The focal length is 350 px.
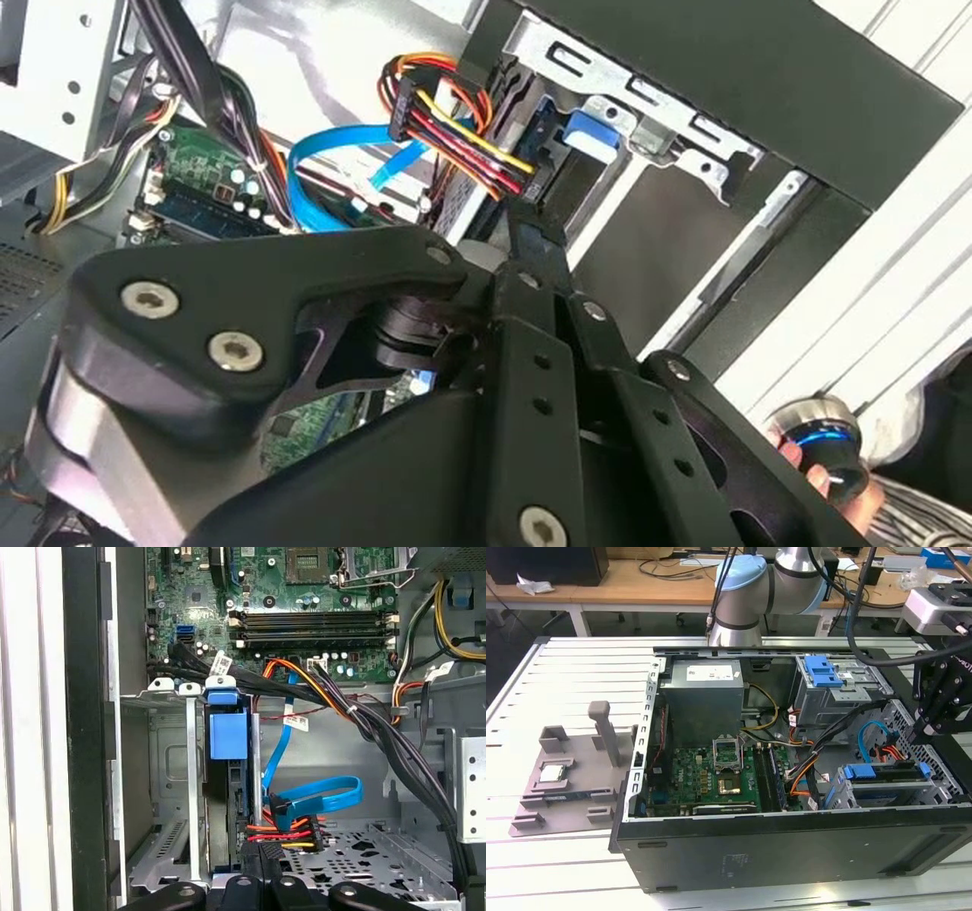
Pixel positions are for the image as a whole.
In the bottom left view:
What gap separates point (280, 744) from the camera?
0.29 meters

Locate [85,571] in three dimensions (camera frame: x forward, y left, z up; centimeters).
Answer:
(18.0, 8.3, 8.3)

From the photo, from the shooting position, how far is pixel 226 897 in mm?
105

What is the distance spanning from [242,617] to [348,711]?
0.433 feet

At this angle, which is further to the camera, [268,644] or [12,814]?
[12,814]

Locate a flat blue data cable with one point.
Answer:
[327,795]

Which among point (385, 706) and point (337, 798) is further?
point (385, 706)

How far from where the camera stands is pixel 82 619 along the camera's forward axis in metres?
0.18

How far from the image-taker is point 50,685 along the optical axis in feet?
1.17

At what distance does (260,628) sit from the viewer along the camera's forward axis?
12.98 inches

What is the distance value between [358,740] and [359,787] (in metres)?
0.17

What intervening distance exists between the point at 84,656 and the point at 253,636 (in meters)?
0.18

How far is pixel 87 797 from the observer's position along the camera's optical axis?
0.18 metres

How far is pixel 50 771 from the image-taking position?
1.174 ft

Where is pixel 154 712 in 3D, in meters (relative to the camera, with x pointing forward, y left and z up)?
(0.351, 0.090, 0.016)

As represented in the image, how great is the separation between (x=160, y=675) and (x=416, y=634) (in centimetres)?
25.7

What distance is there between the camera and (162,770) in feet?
1.16

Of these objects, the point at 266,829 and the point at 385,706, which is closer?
the point at 266,829
